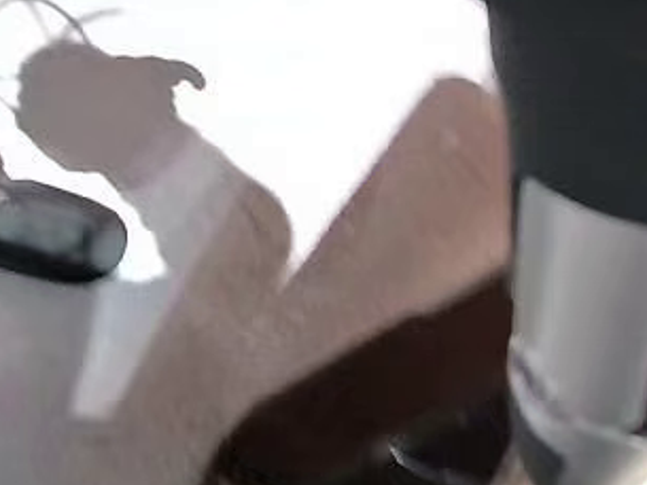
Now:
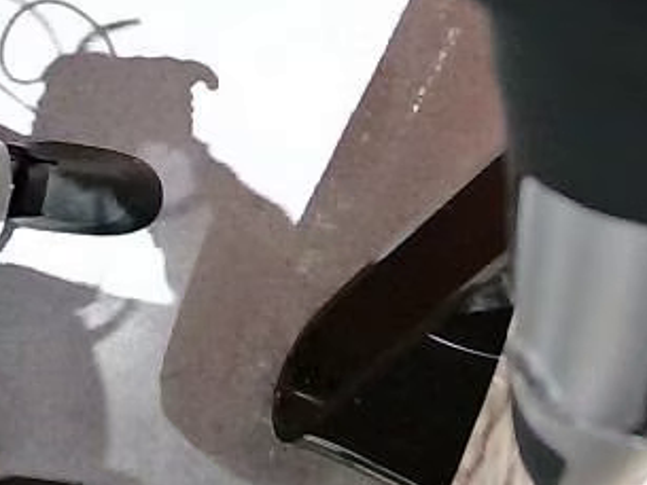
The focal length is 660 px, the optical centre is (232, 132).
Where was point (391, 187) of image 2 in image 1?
[362, 284]
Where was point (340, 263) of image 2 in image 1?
[296, 353]
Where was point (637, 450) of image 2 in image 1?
on the gripper
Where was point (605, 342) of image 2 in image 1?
on the gripper
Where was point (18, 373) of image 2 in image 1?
out of view
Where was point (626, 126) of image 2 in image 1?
on the gripper
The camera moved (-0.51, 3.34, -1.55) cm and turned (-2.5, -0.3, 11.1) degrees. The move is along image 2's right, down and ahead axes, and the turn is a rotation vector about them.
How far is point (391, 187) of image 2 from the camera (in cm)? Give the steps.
In image 1: (362, 284)
Lens distortion: small
Corrected for the turn = (362, 284) rotated by (2.5, 0.3, -11.1) degrees = (388, 226)
Parallax in y = 226 - 187 = 39 px
Pixels from centre = 226 - 132 = 94 px
Depth = (focal length * move down - pixels from centre * move ahead) / parallax = (660 * 3.34 - 94 * (-1.55)) / 39 = (2204.4 - (-145.7)) / 39 = 2350.1 / 39 = 60.3 cm
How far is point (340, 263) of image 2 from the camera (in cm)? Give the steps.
In image 1: (296, 353)
Lens distortion: small
Corrected for the turn = (296, 353) rotated by (2.5, 0.3, -11.1) degrees = (337, 305)
Parallax in y = 305 - 263 = 42 px
Pixels from centre = 305 - 132 = 173 px
Depth = (focal length * move down - pixels from centre * move ahead) / parallax = (660 * 3.34 - 173 * (-1.55)) / 42 = (2204.4 - (-268.15)) / 42 = 2472.55 / 42 = 58.9 cm
